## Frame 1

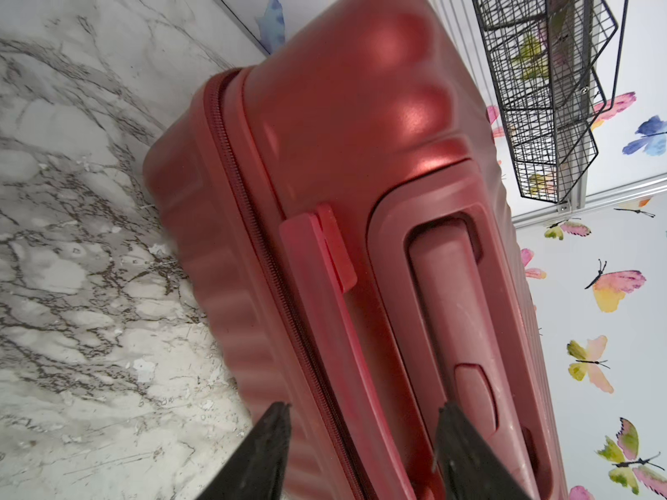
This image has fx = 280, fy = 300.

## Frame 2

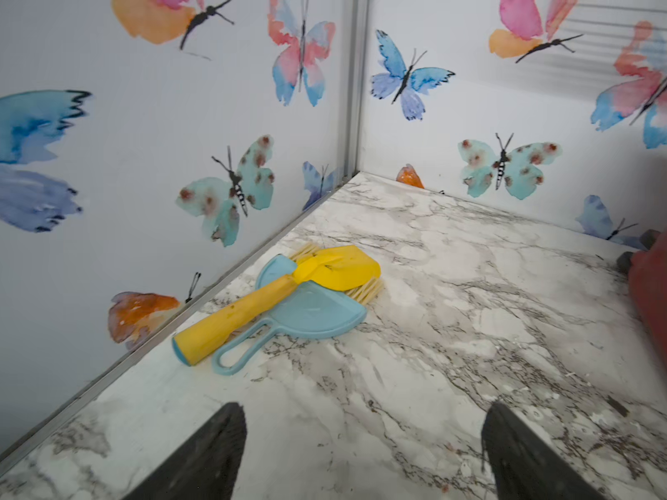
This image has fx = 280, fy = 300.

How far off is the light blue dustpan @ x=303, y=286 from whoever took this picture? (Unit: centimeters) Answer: 29.2
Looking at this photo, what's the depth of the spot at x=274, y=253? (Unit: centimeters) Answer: 35.6
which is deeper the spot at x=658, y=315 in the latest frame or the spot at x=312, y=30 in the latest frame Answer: spot at x=312, y=30 in the latest frame
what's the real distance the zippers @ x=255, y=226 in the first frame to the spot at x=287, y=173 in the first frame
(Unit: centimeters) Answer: 3.2
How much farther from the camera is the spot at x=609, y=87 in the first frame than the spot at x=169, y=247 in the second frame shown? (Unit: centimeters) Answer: 14.5
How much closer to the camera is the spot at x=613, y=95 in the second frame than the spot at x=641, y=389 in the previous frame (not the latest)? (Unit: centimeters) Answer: 20.8
